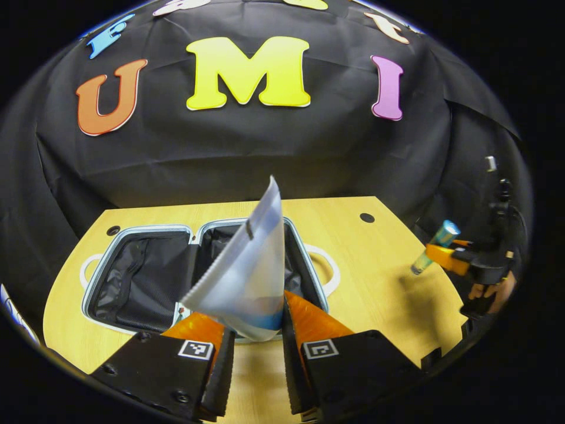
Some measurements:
Q: Need to know the nearer one: the surface at x=240, y=282 or the surface at x=111, y=182.
A: I'd say the surface at x=240, y=282.
Q: Distance of the surface at x=140, y=314 from the lens?
A: The surface at x=140, y=314 sits about 19.9 centimetres away.
Q: From this vantage point, how far off is the surface at x=401, y=316?
A: About 28.0 centimetres from the camera.
Q: Which is closest to the camera between the surface at x=361, y=277 and the surface at x=129, y=284?
A: Going with the surface at x=129, y=284.
Q: How far does the surface at x=193, y=285 lie from the point of view of this shot?
A: Somewhere near 25.9 centimetres.
Q: Now find how far the surface at x=193, y=285 is from the surface at x=111, y=182.
A: ~52.8 centimetres
